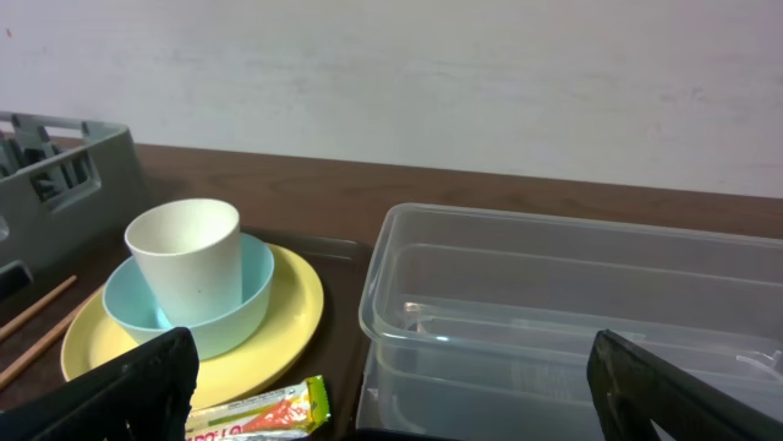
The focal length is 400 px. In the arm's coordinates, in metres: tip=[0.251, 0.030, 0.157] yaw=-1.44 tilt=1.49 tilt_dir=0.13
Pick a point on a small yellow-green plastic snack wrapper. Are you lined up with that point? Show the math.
Small yellow-green plastic snack wrapper: pixel (278, 415)
Where the gripper would land, going straight down: below the image
Error right in the image ≈ -0.067 m
Error up in the image ≈ 0.086 m
Image right, in the arm's axes = (cos(yaw), sin(yaw)) = (cos(-1.44), sin(-1.44)) = (0.130, -0.991)
Image up, in the arm's axes = (-sin(yaw), cos(yaw)) = (0.991, 0.130)
Move = error right * image right + error up * image up = -0.067 * (0.130, -0.991) + 0.086 * (0.991, 0.130) = (0.077, 0.078) m
New position = tip + move = (0.251, 0.030) + (0.077, 0.078) = (0.328, 0.108) m
Length of the move = sqrt(0.077^2 + 0.078^2) = 0.110 m
Lined up (within 0.02 m)? 0.110 >= 0.02, so no
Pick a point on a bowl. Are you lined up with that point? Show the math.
Bowl: pixel (131, 306)
Where the gripper would land, going straight down: below the image
Error right in the image ≈ -0.188 m
Error up in the image ≈ 0.153 m
Image right, in the arm's axes = (cos(yaw), sin(yaw)) = (cos(-1.44), sin(-1.44)) = (0.130, -0.991)
Image up, in the arm's axes = (-sin(yaw), cos(yaw)) = (0.991, 0.130)
Move = error right * image right + error up * image up = -0.188 * (0.130, -0.991) + 0.153 * (0.991, 0.130) = (0.127, 0.206) m
New position = tip + move = (0.251, 0.030) + (0.127, 0.206) = (0.378, 0.236) m
Length of the move = sqrt(0.127^2 + 0.206^2) = 0.242 m
Lined up (within 0.02 m)? 0.242 >= 0.02, so no
